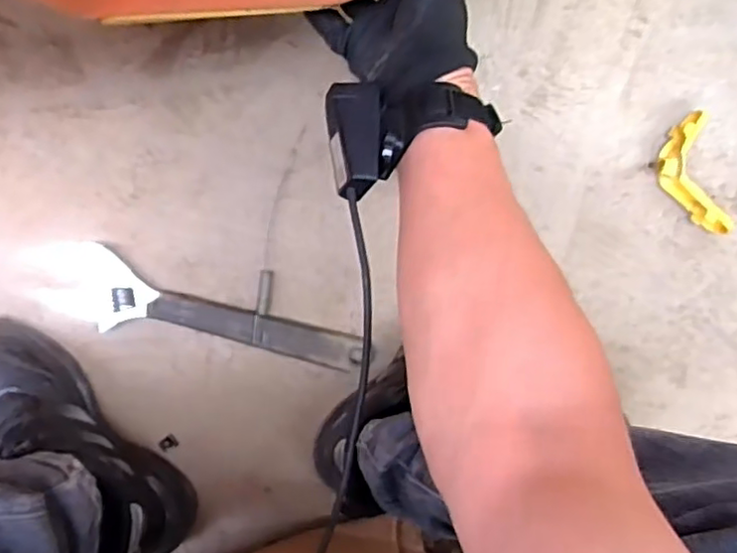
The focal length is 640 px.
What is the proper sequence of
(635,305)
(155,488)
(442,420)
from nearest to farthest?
(442,420), (155,488), (635,305)

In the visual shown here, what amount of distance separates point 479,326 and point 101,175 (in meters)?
0.432

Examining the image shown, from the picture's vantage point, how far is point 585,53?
0.612 meters

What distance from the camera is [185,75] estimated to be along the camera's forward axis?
589mm

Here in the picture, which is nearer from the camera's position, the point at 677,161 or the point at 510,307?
the point at 510,307

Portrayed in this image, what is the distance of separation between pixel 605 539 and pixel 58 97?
0.571 meters

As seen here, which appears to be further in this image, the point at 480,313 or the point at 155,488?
the point at 155,488

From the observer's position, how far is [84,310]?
1.947ft

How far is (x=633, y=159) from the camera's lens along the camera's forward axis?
631mm

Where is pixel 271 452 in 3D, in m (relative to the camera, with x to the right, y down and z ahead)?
(-0.095, 0.173, 0.635)

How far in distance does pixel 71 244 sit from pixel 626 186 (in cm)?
53.3

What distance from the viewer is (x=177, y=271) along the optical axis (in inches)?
24.08

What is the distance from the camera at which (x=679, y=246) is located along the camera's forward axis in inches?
25.03

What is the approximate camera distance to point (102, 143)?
59.0cm

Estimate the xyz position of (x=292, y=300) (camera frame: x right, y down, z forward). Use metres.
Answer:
(-0.073, 0.023, 0.617)

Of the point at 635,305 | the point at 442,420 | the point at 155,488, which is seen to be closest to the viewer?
the point at 442,420

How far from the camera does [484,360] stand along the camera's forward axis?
0.950 feet

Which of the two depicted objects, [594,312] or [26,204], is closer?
[26,204]

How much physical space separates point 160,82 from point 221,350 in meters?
0.253

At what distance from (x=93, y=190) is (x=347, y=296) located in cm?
25.2

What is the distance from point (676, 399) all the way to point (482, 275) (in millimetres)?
448

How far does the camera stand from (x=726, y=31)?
61.0 cm

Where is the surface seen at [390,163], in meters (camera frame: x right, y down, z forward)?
(0.014, -0.071, 0.401)
